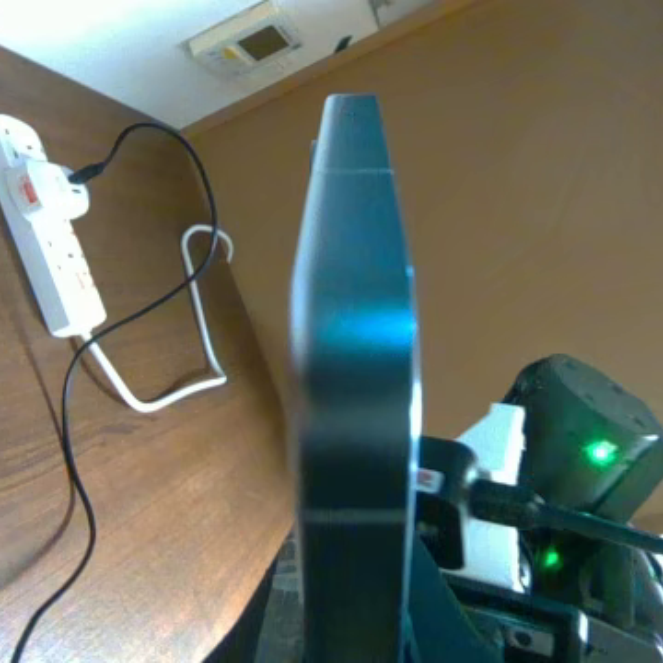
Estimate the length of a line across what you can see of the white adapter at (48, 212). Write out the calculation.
Actual size ≈ 20.5 cm
Edge pixels: (14, 119), (91, 328)
Size in the image = sqrt((91 - 14)^2 + (328 - 119)^2) = 223 px
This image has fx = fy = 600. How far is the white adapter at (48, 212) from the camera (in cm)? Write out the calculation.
Distance = focal length * actual size / size in the image = 600 * 20.5 / 223 = 55.2 cm
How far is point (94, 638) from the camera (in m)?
0.464
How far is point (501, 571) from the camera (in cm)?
22.5
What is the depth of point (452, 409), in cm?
88.9
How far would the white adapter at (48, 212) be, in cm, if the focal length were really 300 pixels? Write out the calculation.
Distance = focal length * actual size / size in the image = 300 * 20.5 / 223 = 27.6 cm
